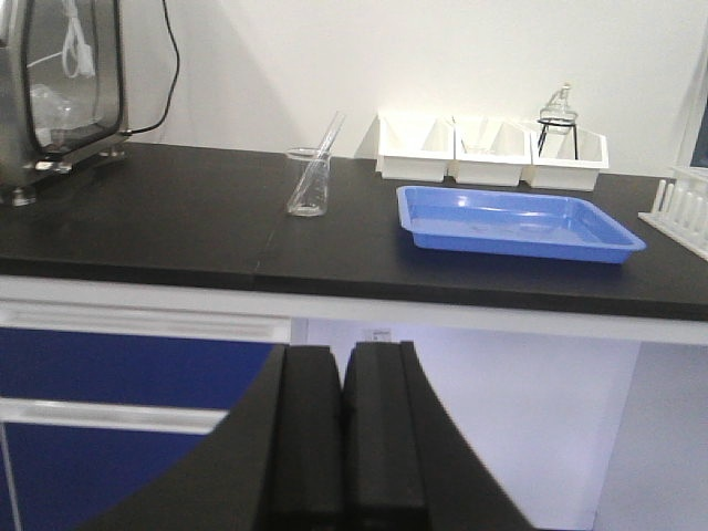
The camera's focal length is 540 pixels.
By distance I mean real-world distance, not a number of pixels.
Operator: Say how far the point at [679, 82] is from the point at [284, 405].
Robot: 57.8in
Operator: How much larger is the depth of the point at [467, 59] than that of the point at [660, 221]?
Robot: 13.5in
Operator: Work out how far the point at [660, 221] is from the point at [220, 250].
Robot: 28.5in
